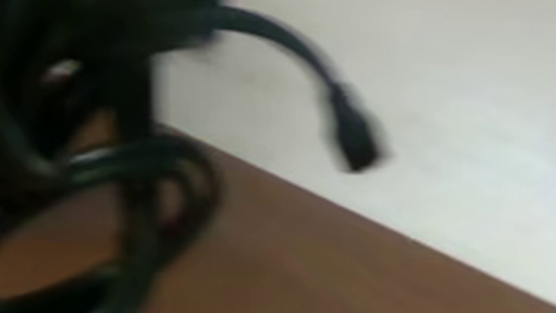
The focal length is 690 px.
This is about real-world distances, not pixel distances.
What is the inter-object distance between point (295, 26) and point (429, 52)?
0.588 ft

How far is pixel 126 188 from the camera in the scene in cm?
18.1

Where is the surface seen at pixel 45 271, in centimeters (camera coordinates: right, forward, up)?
(-23.3, 70.9, -11.4)

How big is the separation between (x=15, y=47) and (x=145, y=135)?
70 mm

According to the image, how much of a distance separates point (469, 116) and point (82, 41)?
0.650 m

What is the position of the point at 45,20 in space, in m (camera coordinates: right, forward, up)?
(-0.039, 0.113, 0.023)

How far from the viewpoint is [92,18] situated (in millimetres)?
121

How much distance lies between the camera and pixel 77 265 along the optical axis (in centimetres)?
72.5

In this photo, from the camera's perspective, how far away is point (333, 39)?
808 mm

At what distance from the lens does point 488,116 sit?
2.354 feet

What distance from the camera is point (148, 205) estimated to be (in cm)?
18.6

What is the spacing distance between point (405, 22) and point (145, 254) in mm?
605

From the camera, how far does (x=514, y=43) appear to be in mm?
675

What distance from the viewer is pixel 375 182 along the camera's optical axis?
2.733ft

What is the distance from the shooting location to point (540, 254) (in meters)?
0.731

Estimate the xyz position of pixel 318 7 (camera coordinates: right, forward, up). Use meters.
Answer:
(0.048, 0.808, 0.177)
